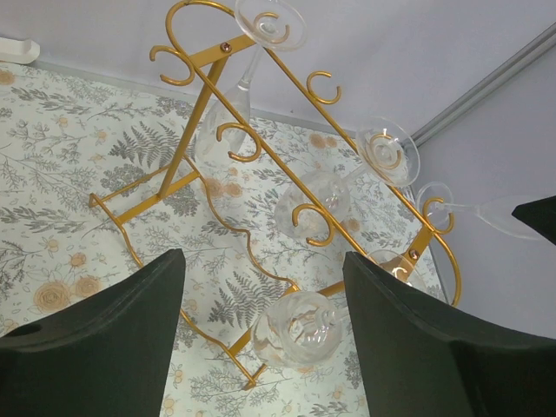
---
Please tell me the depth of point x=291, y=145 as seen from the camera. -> 30.6 inches
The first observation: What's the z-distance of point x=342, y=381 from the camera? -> 23.3 inches
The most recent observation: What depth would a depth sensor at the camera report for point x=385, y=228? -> 31.4 inches
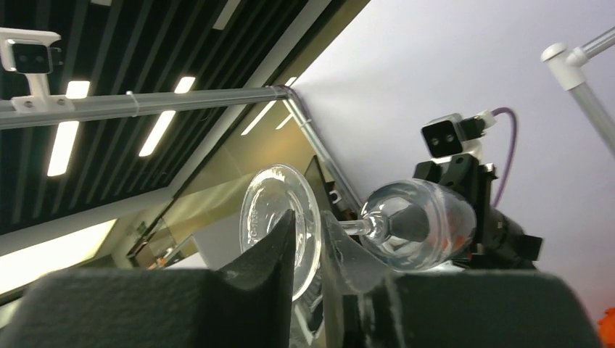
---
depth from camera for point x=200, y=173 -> 156.8 inches
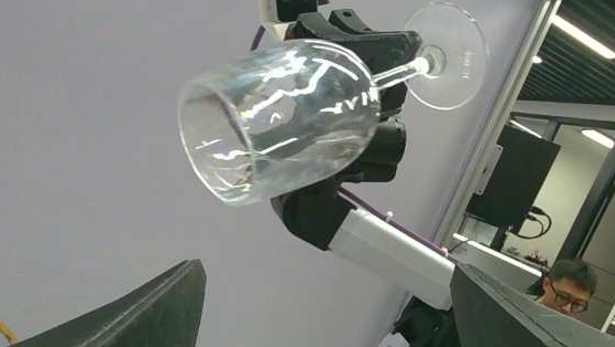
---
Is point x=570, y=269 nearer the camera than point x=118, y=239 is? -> No
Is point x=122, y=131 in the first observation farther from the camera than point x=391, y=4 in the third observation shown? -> No
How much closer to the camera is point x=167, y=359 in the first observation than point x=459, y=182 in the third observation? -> 29.6 inches
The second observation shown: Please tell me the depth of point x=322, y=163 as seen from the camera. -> 36.2 inches
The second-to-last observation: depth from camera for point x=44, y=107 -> 18.7 inches
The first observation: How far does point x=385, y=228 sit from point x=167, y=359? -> 28.5 inches
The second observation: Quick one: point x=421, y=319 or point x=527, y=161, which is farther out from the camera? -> Point x=527, y=161
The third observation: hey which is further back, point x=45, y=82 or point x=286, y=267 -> Point x=286, y=267
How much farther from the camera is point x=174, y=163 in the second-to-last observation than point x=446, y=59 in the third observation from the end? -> 118.5 inches
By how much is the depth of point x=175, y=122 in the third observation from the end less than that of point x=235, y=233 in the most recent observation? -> 6.2 inches
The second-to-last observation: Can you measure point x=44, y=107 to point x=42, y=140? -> 91.9 inches
